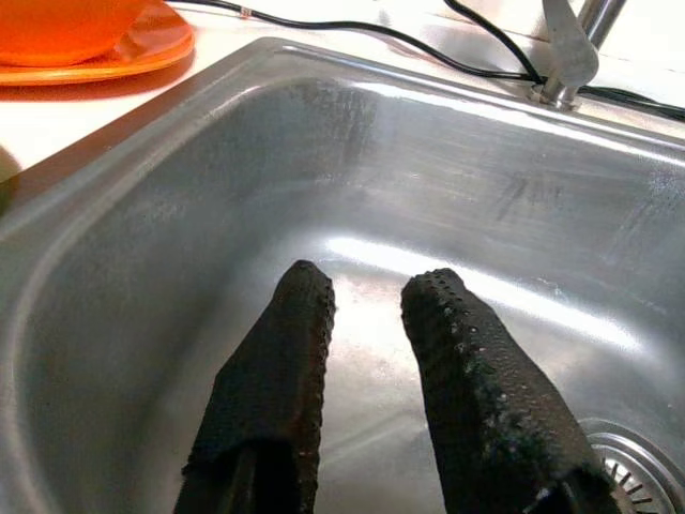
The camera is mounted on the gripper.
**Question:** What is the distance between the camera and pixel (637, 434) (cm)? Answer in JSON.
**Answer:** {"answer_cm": 36.3}

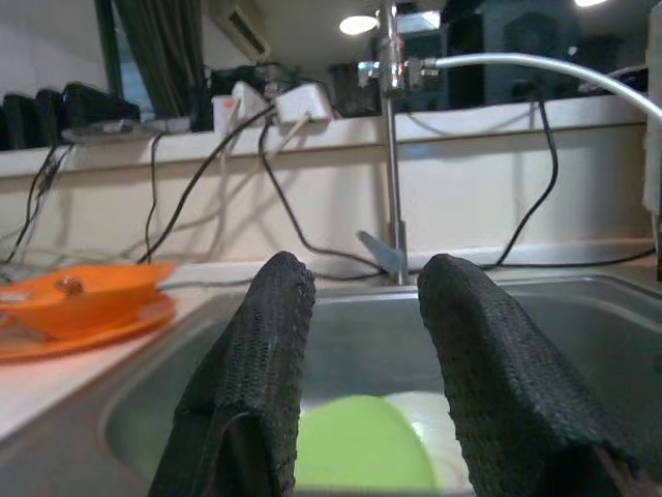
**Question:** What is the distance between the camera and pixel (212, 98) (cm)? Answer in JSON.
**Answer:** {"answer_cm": 68.4}

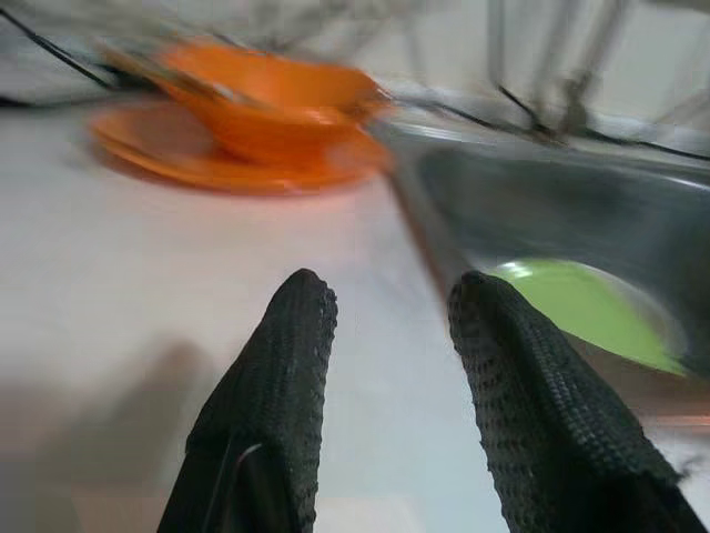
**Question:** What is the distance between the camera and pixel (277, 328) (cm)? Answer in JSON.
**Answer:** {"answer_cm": 7.7}

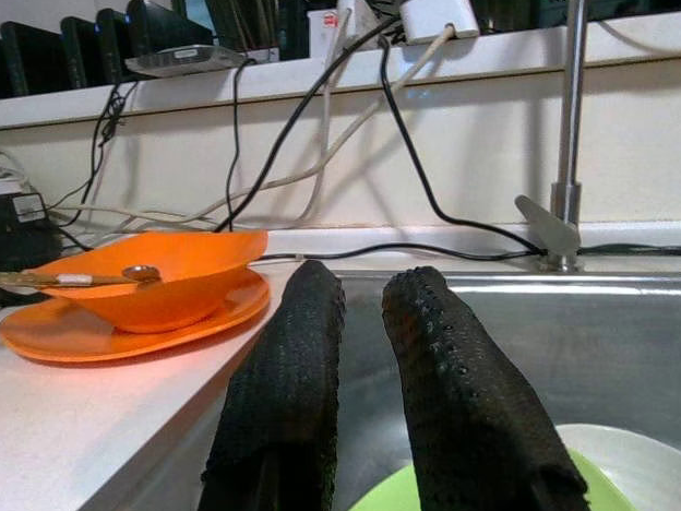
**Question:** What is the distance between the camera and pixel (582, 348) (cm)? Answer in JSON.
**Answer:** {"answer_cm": 42.1}

